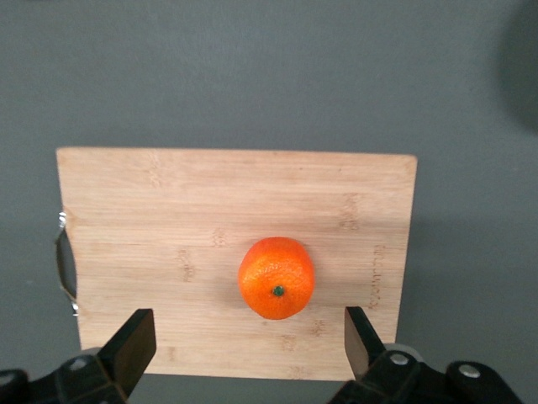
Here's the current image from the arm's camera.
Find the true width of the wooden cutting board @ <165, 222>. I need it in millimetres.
326
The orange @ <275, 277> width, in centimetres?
6.4
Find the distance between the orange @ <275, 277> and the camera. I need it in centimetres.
26.3
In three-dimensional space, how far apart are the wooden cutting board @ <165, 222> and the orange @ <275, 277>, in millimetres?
123
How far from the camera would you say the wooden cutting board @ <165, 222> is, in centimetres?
31.2
